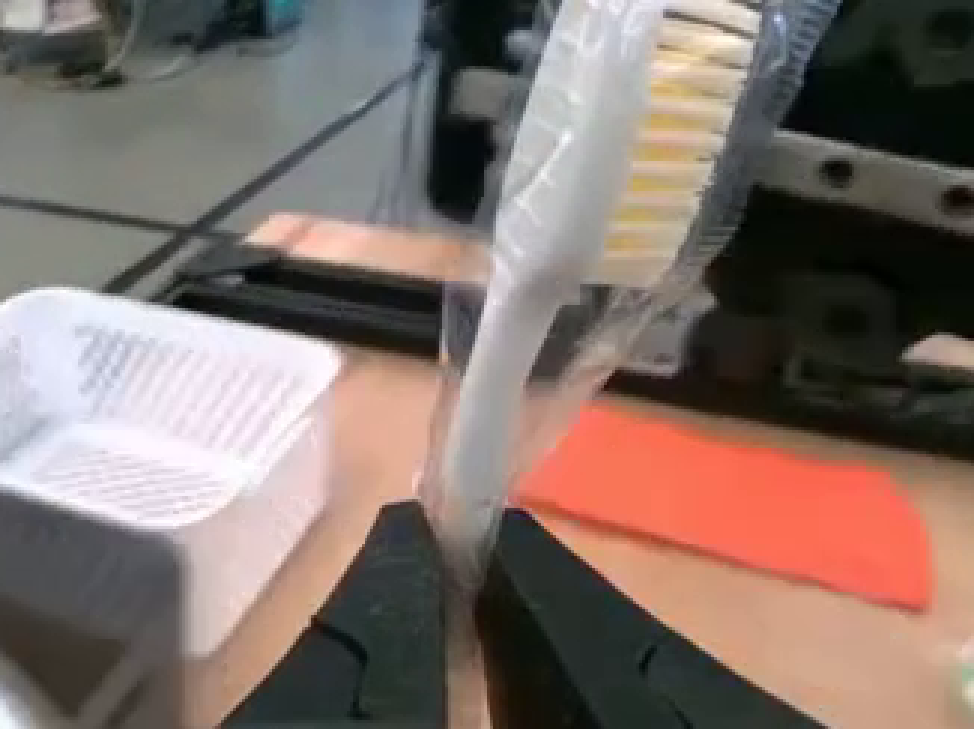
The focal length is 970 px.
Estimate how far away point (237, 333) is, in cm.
48.7
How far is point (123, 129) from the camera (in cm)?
367.1
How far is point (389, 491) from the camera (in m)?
0.508
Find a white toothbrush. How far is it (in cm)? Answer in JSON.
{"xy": [640, 79], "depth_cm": 8.4}
